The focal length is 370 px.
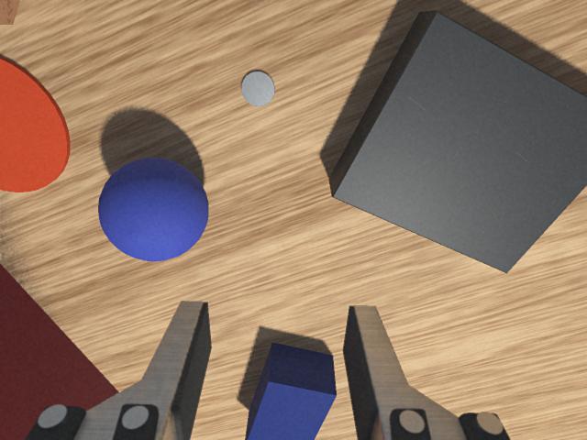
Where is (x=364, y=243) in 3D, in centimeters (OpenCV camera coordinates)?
(5.5, 1.8, 28.8)

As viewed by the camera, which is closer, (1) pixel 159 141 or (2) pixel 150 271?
(1) pixel 159 141

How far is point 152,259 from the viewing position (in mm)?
229

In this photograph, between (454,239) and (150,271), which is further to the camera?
(150,271)

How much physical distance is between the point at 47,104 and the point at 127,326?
0.196m

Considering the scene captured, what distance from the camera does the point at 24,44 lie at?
0.743 ft

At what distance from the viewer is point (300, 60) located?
22.7 cm

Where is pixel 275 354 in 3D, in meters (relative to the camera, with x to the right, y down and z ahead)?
(-0.016, 0.119, 0.328)

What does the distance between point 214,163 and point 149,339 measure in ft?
0.613

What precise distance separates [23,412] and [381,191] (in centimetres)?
71.6

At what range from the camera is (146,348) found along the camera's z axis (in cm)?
34.7

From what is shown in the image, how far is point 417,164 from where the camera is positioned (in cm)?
22.3

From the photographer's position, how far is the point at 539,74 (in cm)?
19.8

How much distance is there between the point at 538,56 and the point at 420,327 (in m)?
0.223

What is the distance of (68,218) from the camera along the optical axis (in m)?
0.283

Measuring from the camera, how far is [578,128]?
0.692 feet

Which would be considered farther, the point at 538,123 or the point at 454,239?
the point at 454,239
